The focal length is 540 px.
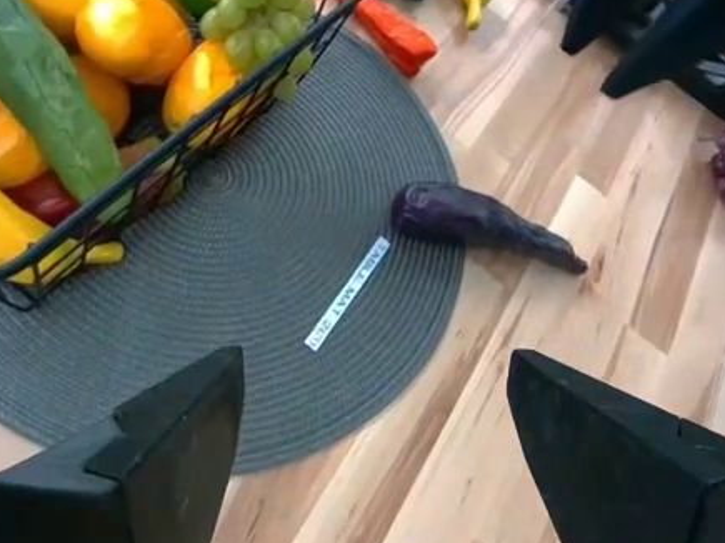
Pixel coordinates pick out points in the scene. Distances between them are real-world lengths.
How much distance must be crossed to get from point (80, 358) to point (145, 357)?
3.4 centimetres

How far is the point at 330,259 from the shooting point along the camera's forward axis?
1.177 ft

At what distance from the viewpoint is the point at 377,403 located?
331 millimetres

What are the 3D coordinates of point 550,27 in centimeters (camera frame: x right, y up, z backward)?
(18.4, 23.9, -53.9)

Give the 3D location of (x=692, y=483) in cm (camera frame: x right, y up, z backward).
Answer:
(3.7, -2.4, -6.2)

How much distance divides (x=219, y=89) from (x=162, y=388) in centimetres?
26.7

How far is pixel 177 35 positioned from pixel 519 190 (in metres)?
0.277

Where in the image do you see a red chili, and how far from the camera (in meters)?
[389,30], 0.436 meters

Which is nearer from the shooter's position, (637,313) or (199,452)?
(199,452)

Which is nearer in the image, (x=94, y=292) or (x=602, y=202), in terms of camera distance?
(x=94, y=292)

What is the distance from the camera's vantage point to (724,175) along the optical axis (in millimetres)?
515

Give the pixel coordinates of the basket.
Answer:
[52,250]

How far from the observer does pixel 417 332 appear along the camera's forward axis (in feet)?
1.178

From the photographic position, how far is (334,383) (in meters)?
0.327

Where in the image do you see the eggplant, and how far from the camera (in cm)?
(479, 227), 37.4 cm

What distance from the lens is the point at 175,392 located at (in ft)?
0.264

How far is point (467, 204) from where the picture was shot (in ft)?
1.218

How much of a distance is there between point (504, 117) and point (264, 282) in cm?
26.4

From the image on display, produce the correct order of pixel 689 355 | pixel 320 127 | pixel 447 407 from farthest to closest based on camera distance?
1. pixel 689 355
2. pixel 320 127
3. pixel 447 407

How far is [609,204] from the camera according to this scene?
46.9cm
